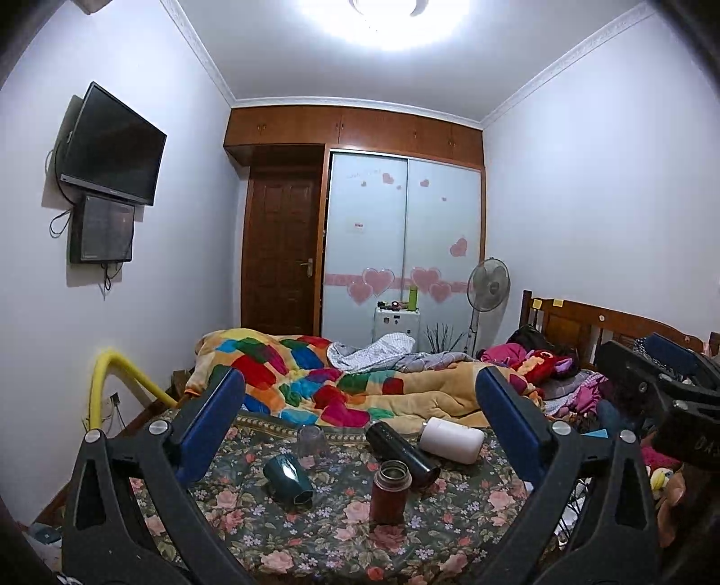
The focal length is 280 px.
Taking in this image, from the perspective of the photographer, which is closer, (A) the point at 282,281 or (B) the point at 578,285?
(B) the point at 578,285

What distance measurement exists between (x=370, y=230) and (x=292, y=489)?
2210mm

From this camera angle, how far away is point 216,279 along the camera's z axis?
2418 mm

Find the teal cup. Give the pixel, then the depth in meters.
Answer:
(288, 483), 0.378 meters

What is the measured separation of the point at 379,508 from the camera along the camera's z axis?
33.9cm

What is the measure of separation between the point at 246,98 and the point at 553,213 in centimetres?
278.7

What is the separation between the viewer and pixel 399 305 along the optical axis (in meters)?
2.23

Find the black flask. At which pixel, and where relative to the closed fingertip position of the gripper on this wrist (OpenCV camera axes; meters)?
[402, 453], offset (0.081, 0.286, 0.340)

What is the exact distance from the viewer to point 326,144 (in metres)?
2.24

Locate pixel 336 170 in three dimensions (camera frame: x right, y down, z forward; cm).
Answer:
(-21.8, -107.6, 232.0)

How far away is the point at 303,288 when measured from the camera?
296.0cm

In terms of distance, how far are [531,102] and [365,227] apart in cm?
182.7

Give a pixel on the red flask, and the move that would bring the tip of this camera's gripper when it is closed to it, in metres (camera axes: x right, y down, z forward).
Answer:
[389, 493], offset (0.043, 0.265, 0.196)

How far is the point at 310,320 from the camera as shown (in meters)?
2.99

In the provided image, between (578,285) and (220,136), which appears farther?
(220,136)

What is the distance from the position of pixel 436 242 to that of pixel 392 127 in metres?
1.17

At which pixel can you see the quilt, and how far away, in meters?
(315,383), 1.041 meters

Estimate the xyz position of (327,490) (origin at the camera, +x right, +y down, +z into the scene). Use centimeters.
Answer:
(-6.2, 37.8, 42.1)

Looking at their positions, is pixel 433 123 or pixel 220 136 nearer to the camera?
pixel 220 136

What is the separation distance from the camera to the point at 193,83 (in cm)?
128.3

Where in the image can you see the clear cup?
(313, 441)

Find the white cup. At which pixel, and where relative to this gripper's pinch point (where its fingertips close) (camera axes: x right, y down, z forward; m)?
[451,440], offset (0.189, 0.277, 0.362)

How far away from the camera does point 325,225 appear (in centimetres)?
235.8
